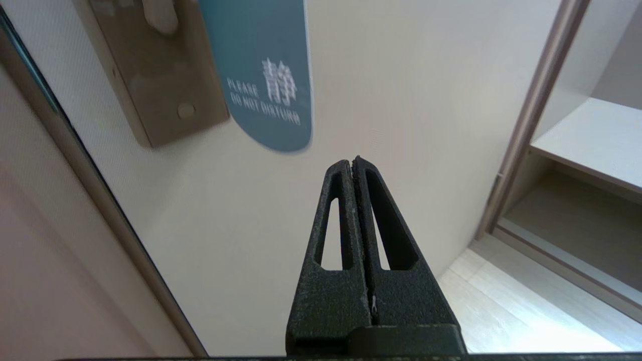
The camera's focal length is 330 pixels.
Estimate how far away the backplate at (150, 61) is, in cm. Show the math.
Real size ≈ 7.1 cm
Opposite edges: (108, 78), (208, 40)
Size in the image = √((208 - 108)² + (78 - 40)²) = 107 px
Depth = focal length · real size / size in the image = 330 · 7.1 / 107 = 21.9 cm
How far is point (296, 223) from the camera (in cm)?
47.6
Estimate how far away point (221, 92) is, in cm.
26.2
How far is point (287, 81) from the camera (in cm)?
20.8
